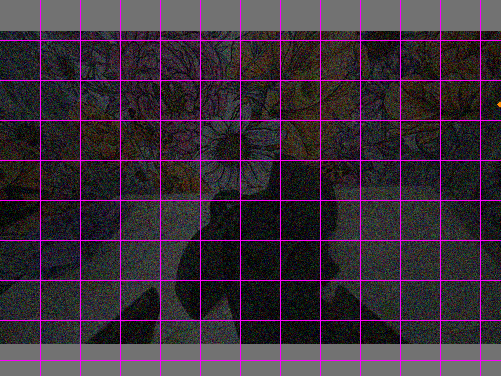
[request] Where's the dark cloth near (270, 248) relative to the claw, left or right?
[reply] right
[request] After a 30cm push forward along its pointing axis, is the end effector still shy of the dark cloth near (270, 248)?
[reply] no
